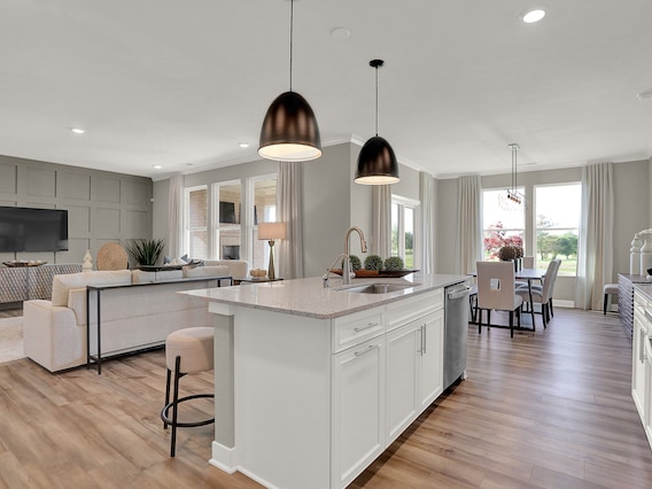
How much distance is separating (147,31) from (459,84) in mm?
2690

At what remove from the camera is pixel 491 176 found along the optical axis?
8.17 meters

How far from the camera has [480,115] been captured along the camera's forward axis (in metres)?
4.62

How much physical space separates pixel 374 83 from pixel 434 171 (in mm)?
4756

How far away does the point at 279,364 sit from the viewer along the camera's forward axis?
74.1 inches

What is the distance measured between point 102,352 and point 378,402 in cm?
298

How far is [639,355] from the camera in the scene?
2.53 meters

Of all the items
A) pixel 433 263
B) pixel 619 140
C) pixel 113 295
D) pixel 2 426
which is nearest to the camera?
pixel 2 426

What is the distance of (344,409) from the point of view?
5.90 ft

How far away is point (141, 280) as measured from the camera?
3994mm

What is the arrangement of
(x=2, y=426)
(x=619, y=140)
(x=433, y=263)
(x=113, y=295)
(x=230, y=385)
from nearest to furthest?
1. (x=230, y=385)
2. (x=2, y=426)
3. (x=113, y=295)
4. (x=619, y=140)
5. (x=433, y=263)

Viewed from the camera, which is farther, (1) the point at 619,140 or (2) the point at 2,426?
(1) the point at 619,140

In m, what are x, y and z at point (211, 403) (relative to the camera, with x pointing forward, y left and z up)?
(2.92, 0.84, -1.17)

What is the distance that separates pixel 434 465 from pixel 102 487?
5.50 feet

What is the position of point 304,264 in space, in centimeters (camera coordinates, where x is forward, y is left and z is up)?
(610, 32, -31)

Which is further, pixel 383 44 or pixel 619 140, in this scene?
pixel 619 140

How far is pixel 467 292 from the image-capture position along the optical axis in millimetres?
3346

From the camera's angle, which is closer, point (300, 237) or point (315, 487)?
point (315, 487)

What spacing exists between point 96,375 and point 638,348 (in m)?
4.21

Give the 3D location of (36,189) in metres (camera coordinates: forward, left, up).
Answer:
(7.22, 5.24, 0.99)

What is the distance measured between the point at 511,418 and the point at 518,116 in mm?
3468

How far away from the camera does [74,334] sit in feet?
12.0

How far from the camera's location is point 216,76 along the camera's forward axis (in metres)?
3.60
